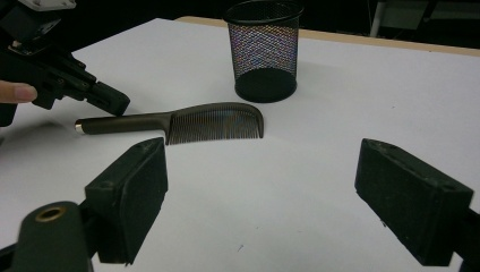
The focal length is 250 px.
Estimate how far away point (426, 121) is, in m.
0.255
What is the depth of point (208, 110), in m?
0.295
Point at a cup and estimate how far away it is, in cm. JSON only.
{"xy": [257, 59], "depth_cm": 26.9}
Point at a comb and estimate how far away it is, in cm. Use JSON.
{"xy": [230, 120], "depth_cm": 28.3}
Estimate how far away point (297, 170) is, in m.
0.225
